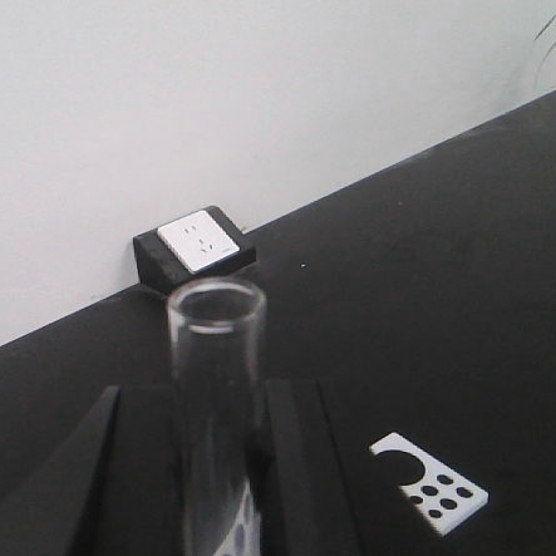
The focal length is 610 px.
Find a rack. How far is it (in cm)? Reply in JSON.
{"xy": [429, 483], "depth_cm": 36.5}
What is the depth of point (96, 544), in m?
0.08
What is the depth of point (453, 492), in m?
0.36
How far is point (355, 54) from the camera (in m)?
1.03
